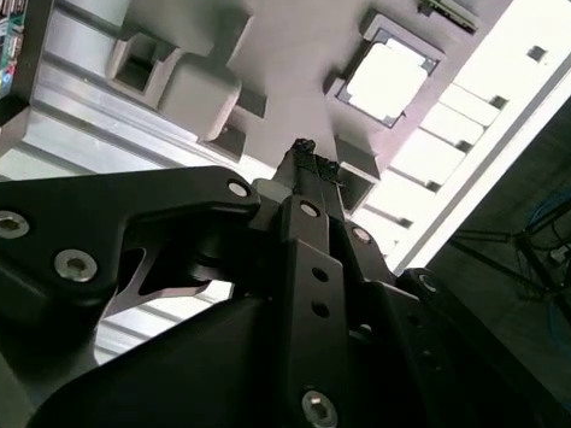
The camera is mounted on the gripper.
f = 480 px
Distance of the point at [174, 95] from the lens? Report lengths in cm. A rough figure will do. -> 20 centimeters
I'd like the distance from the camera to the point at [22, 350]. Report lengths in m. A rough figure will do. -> 0.07 meters
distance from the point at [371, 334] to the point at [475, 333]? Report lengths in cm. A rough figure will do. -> 3 centimeters
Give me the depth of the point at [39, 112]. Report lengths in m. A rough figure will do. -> 0.36 meters
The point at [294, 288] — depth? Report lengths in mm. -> 85 millimeters
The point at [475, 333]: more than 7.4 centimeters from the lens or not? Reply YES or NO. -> YES
